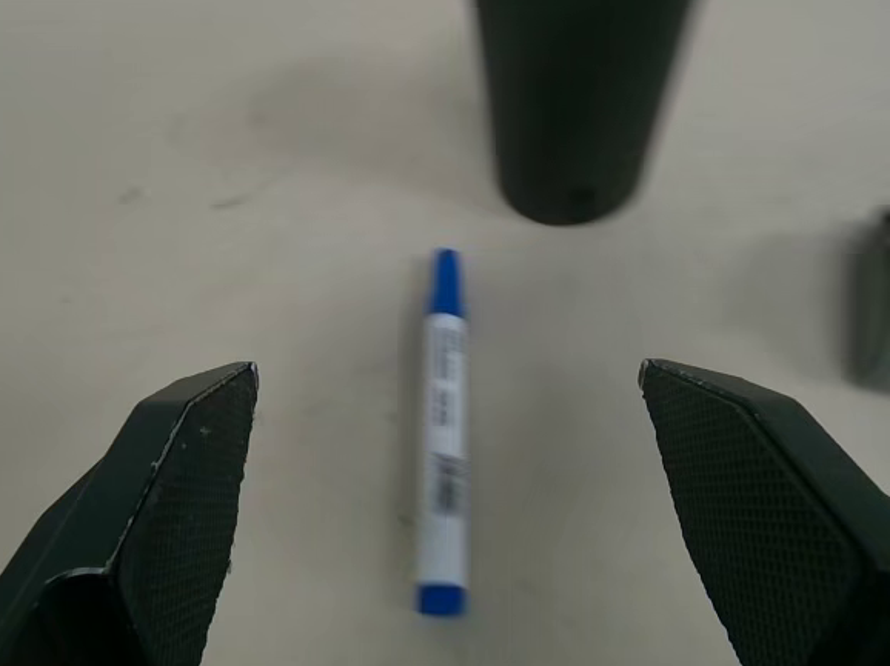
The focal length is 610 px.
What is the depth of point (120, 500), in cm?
6.1
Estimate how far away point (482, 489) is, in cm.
18.3
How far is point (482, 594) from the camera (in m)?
0.163
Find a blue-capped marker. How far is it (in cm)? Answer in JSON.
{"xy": [444, 519], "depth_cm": 17.2}
